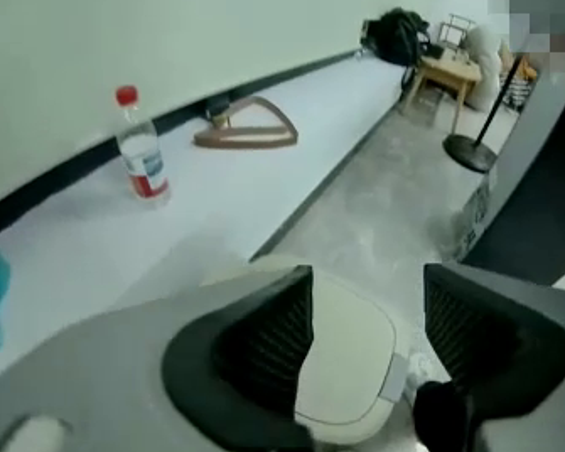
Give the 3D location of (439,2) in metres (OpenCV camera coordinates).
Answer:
(1.428, -2.147, 1.489)

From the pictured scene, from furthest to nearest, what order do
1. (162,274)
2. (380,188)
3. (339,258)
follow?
(380,188), (339,258), (162,274)

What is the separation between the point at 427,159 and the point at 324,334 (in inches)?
51.55

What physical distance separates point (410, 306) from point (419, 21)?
1584 mm

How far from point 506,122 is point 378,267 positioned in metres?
2.29

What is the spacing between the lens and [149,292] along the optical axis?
0.46 m

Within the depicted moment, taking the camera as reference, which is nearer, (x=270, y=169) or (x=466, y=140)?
(x=270, y=169)

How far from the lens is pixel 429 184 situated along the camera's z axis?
3.767ft

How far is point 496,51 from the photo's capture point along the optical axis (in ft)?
4.28

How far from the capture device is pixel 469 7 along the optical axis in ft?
5.62

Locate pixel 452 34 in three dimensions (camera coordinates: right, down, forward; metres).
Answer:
(1.808, -2.073, 1.811)

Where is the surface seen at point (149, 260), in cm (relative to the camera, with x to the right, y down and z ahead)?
(-22.5, 6.5, 44.8)

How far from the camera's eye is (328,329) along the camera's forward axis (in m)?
0.37

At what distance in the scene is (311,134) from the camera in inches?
27.46

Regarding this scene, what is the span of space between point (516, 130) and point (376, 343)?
861 mm

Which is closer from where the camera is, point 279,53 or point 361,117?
point 279,53

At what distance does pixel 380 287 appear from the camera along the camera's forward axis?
84.6 centimetres

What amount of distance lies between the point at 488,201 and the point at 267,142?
0.78 meters

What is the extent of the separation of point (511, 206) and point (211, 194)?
2.612 ft

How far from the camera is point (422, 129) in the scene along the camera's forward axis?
4.921 ft

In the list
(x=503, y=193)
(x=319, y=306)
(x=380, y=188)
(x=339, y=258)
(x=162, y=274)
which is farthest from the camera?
(x=380, y=188)

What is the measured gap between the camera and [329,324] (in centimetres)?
37.6

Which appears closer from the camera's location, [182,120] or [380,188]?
[182,120]
